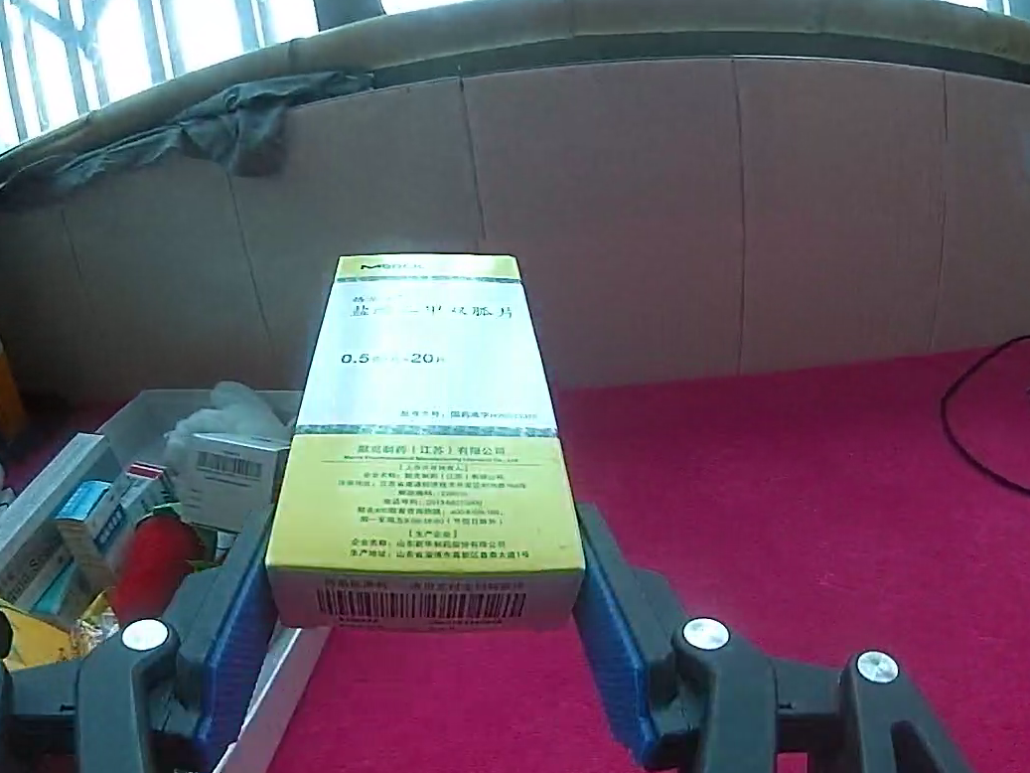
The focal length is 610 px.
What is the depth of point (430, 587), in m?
0.093
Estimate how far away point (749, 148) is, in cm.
38.4
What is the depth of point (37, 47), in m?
0.672
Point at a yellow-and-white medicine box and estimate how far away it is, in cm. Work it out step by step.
Location: (423, 439)
Opposite edges: (291, 442), (561, 442)
Apparent span = 561 - 291 = 270 px
True span ≈ 5.2 cm
Distance from the camera = focal length · true span / apparent span = 610 · 5.2 / 270 = 11.7 cm
